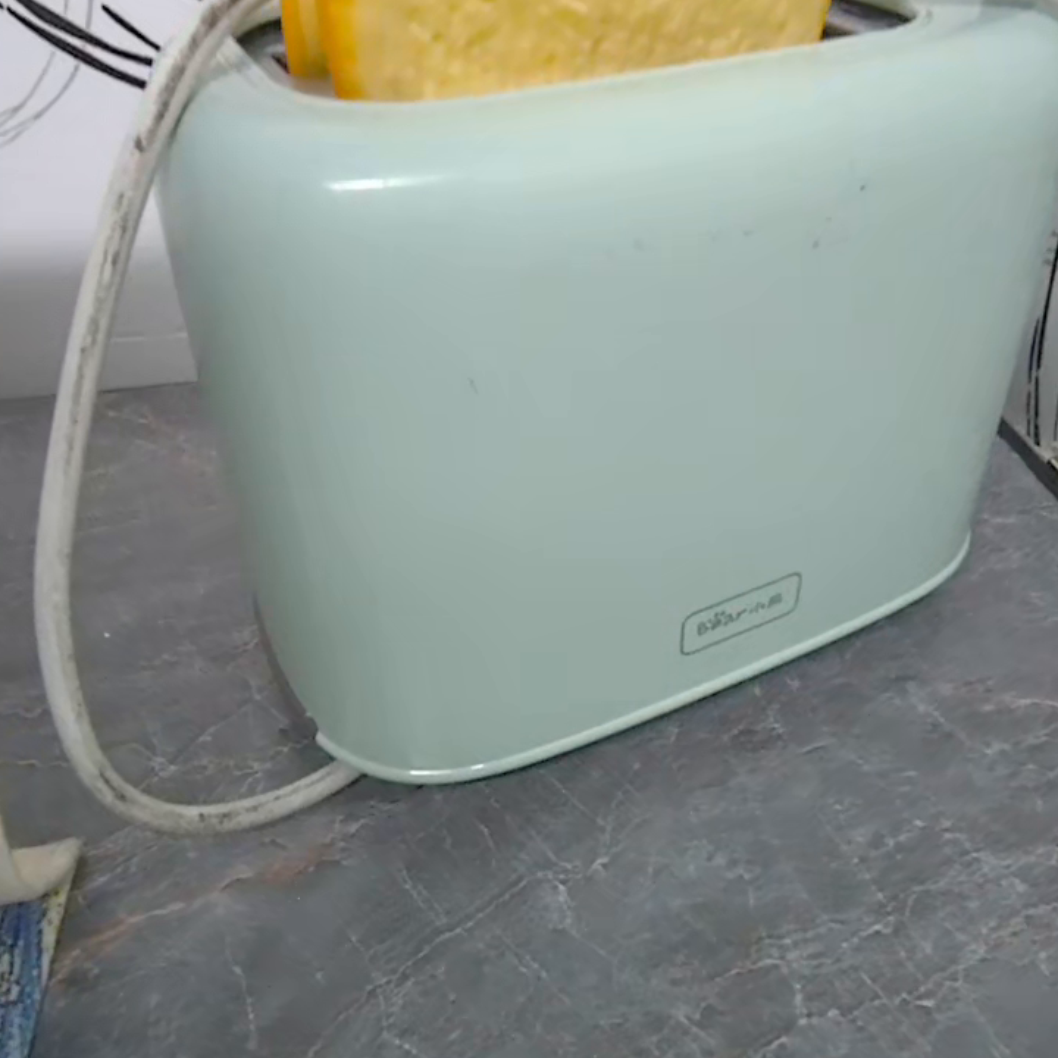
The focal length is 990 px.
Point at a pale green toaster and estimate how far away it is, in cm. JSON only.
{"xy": [609, 337], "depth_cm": 20.2}
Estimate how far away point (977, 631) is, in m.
0.325
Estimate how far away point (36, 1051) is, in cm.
22.9
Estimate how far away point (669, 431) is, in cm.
22.4
